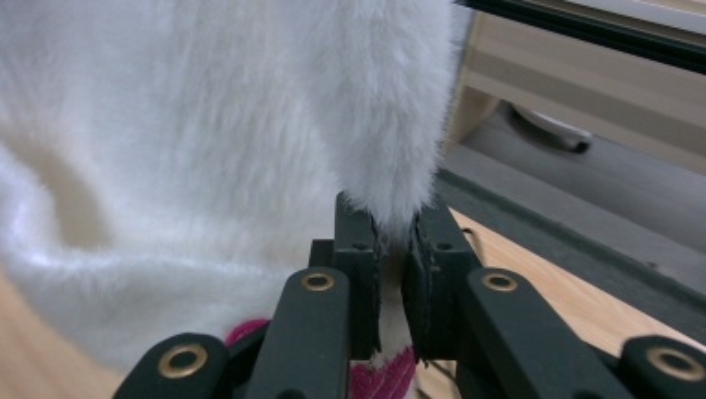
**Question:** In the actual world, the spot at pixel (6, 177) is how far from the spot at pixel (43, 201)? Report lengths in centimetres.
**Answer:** About 1.9 cm

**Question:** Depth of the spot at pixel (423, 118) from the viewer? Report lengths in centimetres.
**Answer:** About 9.0 cm

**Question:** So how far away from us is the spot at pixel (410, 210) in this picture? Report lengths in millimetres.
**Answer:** About 95 mm

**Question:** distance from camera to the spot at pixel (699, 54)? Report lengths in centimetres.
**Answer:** About 74.8 cm

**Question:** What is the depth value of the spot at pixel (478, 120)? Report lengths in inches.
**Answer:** About 72.5 in

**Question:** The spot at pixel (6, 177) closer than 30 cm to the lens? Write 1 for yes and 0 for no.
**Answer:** 1

